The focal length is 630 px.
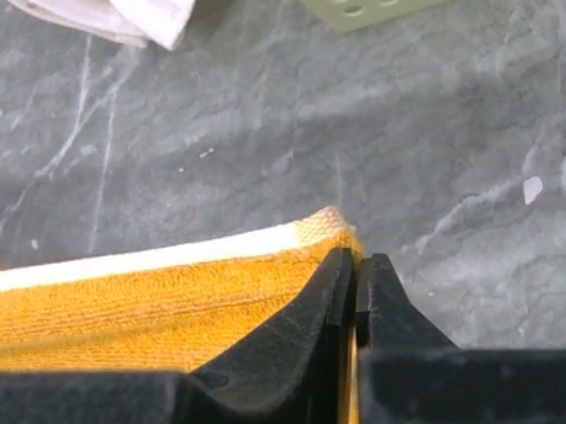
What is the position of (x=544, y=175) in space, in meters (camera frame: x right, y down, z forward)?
(0.102, -0.014, 0.235)

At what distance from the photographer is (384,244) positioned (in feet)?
0.855

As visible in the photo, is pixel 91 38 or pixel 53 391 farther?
pixel 91 38

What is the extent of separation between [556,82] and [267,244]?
14.7cm

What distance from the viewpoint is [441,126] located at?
25.5 cm

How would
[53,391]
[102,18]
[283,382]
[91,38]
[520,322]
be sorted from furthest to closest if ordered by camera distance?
[91,38], [102,18], [520,322], [283,382], [53,391]

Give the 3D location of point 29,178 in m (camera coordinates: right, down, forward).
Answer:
(-0.126, -0.017, 0.344)

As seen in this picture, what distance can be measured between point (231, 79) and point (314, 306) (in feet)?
0.694

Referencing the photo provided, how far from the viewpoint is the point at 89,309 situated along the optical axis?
0.188m

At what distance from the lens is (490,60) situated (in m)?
0.249

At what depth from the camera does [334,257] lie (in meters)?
0.136

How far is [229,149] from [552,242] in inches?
5.83

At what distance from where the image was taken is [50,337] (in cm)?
19.9

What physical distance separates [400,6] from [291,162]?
0.082m

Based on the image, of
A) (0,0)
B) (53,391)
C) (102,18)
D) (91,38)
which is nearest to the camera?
(53,391)

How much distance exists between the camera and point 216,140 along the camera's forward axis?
0.300 meters

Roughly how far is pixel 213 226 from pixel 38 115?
120 mm

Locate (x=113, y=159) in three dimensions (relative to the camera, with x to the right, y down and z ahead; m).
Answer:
(-0.081, -0.026, 0.323)

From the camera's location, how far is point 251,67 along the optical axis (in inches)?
11.65

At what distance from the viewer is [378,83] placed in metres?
0.269

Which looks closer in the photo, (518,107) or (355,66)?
(518,107)

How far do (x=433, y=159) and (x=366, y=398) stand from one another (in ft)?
0.758

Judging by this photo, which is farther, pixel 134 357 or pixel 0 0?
pixel 0 0
